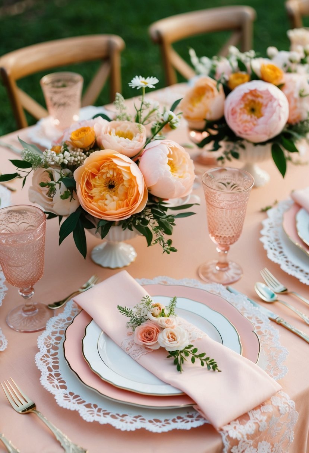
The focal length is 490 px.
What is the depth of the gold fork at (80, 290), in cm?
112.8
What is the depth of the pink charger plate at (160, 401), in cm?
93.2
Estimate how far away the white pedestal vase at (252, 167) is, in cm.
149.1
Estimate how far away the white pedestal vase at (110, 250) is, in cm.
122.3
